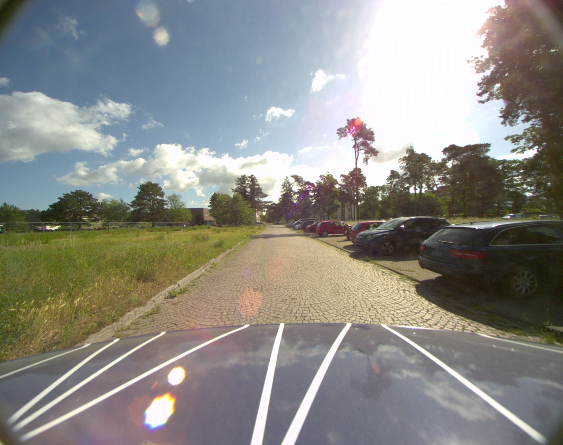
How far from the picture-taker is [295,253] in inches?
395

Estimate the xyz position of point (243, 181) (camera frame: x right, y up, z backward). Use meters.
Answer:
(-15.62, 17.25, -78.30)

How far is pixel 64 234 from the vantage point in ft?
80.2

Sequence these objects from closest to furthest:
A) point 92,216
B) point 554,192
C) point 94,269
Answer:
point 94,269 → point 554,192 → point 92,216

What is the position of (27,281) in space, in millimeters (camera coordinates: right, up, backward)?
(-5848, -1302, -4527)

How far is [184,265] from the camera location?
6.77 meters

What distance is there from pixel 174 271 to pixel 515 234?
8.30 meters

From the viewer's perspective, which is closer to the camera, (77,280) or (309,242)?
(77,280)

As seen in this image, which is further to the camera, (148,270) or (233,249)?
(233,249)

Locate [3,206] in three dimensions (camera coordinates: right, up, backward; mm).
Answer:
(-111553, 7246, -78997)

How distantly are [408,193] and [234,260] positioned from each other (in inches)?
3245

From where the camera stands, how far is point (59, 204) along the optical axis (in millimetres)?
76288

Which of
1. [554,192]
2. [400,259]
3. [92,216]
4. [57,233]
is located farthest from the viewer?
[92,216]

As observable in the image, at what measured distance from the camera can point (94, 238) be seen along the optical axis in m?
21.5

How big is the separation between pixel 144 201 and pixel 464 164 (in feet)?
320

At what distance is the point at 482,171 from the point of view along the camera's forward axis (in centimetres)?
5180

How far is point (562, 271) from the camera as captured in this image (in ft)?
11.8

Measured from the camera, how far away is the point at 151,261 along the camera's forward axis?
650 centimetres

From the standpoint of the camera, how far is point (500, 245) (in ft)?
12.5

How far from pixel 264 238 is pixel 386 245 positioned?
12.6 meters

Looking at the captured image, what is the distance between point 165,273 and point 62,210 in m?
107

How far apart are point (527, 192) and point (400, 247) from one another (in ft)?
63.6

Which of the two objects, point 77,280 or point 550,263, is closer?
point 550,263
